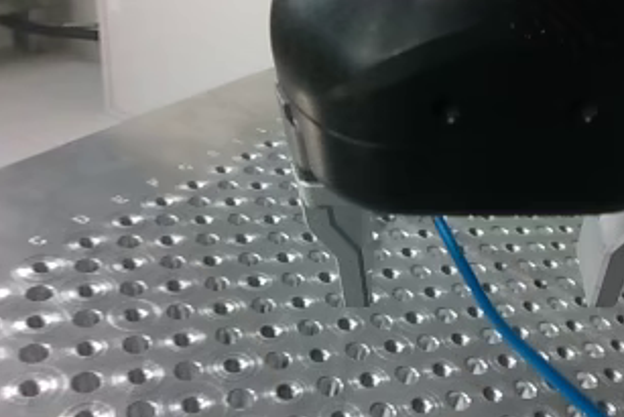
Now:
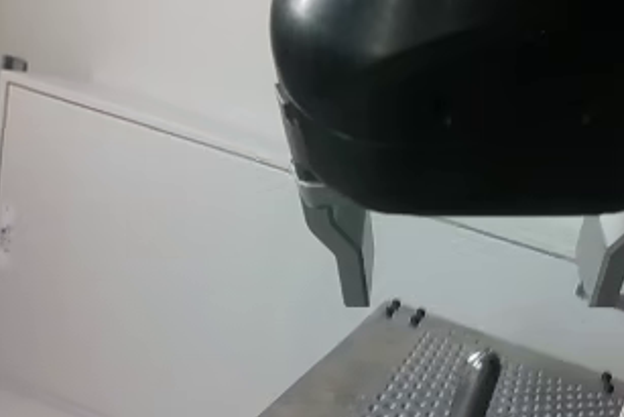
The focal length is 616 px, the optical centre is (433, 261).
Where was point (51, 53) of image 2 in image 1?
out of view
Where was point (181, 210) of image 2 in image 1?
out of view
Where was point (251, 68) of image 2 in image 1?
out of view
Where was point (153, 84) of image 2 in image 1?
out of view
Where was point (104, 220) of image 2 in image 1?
out of view
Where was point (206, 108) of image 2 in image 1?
out of view
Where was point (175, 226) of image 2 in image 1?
out of view
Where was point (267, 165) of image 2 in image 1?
out of view
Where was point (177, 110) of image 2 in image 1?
out of view
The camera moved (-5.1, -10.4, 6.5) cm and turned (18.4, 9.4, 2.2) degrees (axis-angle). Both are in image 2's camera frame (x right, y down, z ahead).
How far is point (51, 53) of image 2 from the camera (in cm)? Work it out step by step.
In image 1: out of view, so can't triangulate
Estimated depth: about 151.2 cm
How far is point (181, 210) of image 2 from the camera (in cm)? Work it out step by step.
In image 1: out of view, so can't triangulate
Estimated depth: about 125.4 cm
